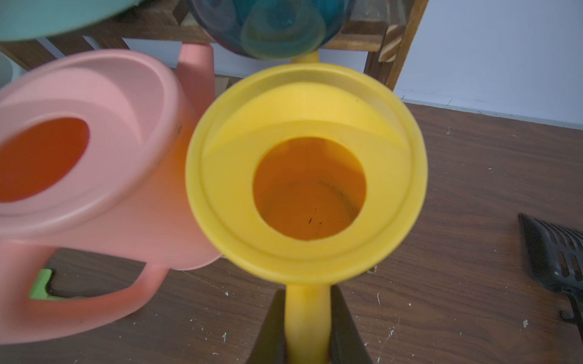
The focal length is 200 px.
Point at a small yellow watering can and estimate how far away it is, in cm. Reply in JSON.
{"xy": [308, 106], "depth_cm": 8.8}
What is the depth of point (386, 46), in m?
0.12
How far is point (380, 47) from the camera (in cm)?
11.5
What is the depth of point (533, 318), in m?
0.28
